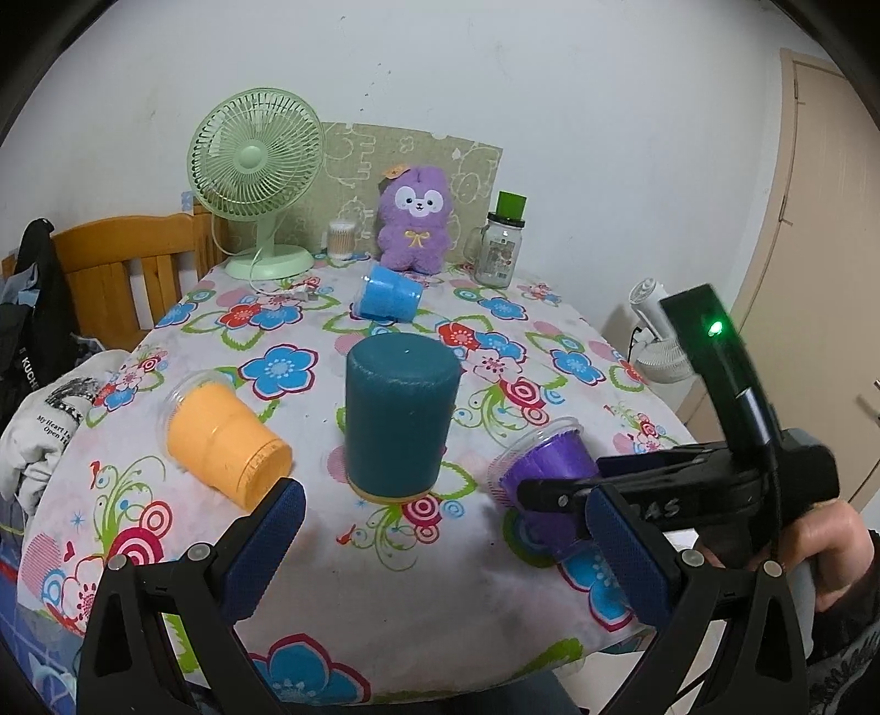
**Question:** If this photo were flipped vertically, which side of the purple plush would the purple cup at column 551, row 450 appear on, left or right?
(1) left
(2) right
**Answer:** 2

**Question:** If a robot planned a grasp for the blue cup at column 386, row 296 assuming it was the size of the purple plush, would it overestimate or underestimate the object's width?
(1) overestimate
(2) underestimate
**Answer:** 1

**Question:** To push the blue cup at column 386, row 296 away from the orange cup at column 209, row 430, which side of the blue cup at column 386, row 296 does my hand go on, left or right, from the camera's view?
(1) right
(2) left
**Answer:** 2

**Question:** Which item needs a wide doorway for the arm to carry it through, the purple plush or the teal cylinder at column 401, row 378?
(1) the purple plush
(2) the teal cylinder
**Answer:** 1

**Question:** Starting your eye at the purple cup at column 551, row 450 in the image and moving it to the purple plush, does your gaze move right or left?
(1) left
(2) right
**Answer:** 1

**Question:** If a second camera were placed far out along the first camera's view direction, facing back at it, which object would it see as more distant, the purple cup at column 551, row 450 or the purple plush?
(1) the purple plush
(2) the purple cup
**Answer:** 2

